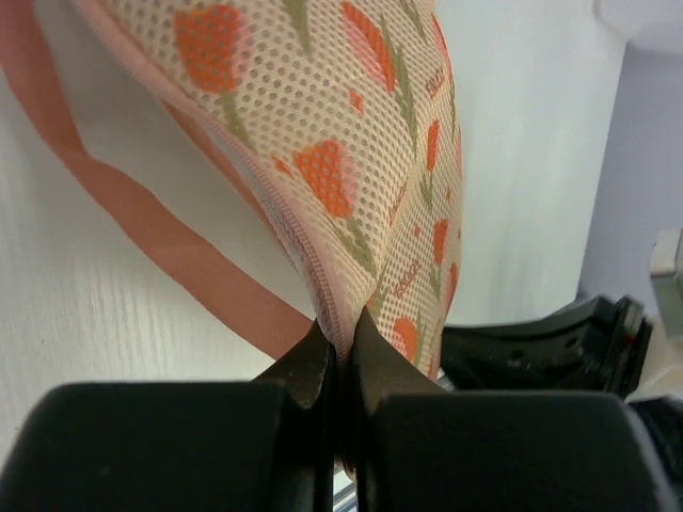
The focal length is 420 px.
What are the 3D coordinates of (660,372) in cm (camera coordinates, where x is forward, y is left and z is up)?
(20.0, -15.2, -5.6)

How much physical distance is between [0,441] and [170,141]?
0.451 feet

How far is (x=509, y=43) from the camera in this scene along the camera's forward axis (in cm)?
35.8

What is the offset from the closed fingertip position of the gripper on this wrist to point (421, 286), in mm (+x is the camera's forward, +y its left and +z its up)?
(37, -34, 6)

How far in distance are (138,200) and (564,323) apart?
0.732 feet

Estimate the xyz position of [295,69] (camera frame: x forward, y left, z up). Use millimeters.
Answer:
(111, 14, 50)

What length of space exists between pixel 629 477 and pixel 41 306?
19.3cm

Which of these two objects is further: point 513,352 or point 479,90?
point 479,90

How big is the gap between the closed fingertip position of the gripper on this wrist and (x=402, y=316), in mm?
35

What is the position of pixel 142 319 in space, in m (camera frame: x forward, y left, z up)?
(0.191, 0.094, -0.028)

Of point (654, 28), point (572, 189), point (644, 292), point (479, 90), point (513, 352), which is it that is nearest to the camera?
point (513, 352)

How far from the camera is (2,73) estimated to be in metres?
0.139

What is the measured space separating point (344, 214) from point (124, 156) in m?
0.110

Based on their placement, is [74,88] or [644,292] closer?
[74,88]

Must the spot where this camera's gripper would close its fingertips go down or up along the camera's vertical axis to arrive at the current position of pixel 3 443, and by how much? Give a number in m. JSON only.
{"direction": "down", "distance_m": 0.054}

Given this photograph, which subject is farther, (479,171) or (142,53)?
(479,171)

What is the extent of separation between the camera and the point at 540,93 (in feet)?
1.377

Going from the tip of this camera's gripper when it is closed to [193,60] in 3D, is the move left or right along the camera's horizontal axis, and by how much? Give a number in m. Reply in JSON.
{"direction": "left", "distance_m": 0.036}

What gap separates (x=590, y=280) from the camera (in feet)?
2.290

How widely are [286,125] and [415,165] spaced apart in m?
0.061

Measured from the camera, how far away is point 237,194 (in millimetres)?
210

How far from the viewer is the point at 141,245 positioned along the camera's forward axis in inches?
7.21

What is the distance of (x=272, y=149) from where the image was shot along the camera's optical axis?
0.353 feet

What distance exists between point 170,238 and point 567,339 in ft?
0.687

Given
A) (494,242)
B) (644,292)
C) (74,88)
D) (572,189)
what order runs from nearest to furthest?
(74,88), (494,242), (572,189), (644,292)

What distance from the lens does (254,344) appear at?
23.6 cm

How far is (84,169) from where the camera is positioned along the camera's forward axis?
162 millimetres
